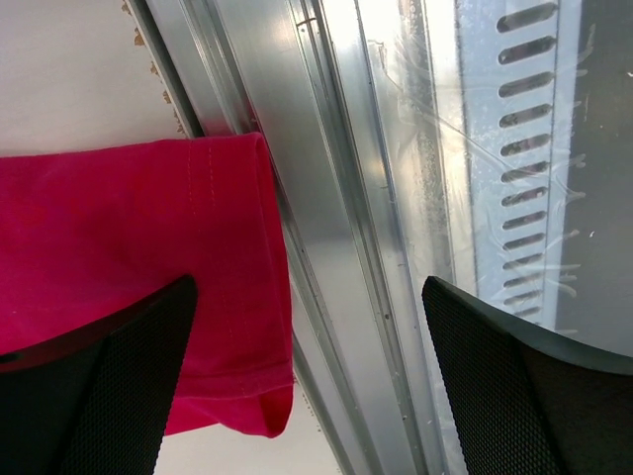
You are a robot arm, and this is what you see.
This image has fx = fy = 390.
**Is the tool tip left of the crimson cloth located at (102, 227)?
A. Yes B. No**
B. No

